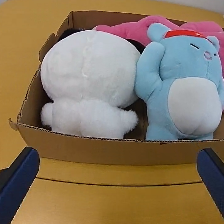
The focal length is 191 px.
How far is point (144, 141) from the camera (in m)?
0.208
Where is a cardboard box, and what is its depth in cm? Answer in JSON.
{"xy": [152, 152], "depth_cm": 23.0}
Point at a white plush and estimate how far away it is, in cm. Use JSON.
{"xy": [87, 81], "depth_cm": 23.5}
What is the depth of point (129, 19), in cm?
44.9
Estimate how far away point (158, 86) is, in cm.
25.8
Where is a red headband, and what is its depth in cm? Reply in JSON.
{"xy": [184, 33], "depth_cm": 27.0}
